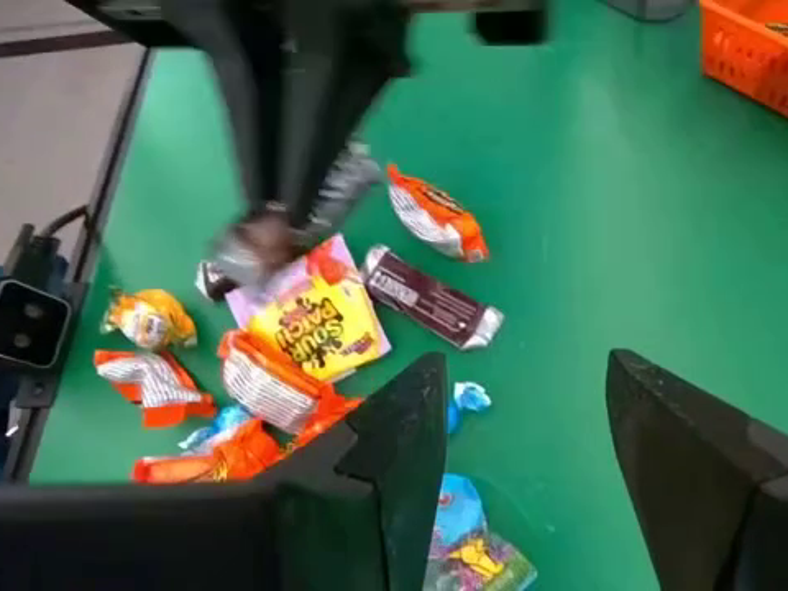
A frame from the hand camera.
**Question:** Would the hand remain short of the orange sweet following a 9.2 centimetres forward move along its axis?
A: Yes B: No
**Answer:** A

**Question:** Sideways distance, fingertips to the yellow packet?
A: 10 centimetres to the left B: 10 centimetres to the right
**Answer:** A

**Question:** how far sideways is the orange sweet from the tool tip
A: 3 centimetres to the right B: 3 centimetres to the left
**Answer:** B

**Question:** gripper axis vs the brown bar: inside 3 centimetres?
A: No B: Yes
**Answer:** A

